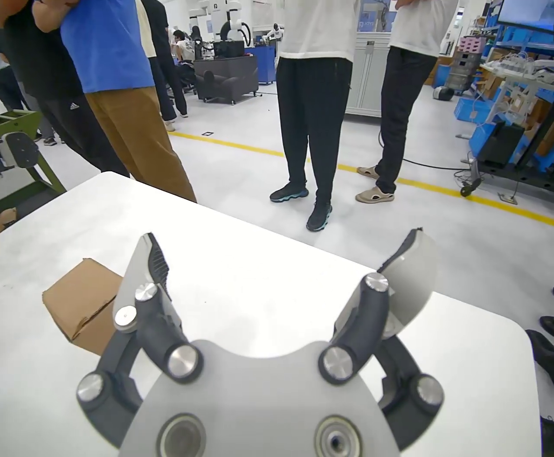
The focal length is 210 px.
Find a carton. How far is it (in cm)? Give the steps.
Location: (84, 299)
Endpoints: (65, 336), (105, 266)
Apparent size = sqrt((105 - 65)**2 + (336 - 266)**2) = 81 px
Actual size ~ 8.4 cm
Depth = focal length * actual size / apparent size = 210 * 8.4 / 81 = 21.8 cm
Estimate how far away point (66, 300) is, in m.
0.218
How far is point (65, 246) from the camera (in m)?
0.393
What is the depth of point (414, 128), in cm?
258.4
